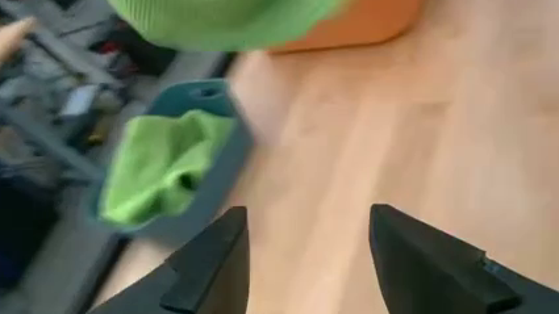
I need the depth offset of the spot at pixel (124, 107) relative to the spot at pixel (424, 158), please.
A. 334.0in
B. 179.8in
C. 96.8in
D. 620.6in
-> C. 96.8in
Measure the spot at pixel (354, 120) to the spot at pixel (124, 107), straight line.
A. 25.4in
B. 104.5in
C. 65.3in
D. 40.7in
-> B. 104.5in
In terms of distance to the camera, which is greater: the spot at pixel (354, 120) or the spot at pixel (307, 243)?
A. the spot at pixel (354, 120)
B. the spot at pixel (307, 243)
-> A. the spot at pixel (354, 120)
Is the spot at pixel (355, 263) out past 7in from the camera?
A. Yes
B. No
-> A. Yes
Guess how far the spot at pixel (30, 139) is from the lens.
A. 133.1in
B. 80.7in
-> B. 80.7in
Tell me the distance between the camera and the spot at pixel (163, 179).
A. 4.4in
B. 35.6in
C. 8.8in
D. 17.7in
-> D. 17.7in
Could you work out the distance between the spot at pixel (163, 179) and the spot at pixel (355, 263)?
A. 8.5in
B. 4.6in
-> A. 8.5in
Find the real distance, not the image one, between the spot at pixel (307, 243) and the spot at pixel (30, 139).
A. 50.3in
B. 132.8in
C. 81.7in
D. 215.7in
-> C. 81.7in
